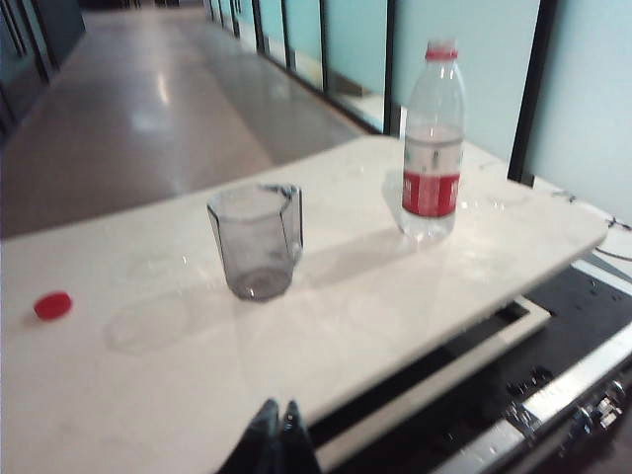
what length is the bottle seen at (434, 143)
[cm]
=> 22.6 centimetres
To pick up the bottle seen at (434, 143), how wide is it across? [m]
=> 0.062 metres
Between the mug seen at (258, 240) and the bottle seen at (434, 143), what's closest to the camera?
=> the mug
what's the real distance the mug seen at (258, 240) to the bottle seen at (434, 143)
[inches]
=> 8.5 inches
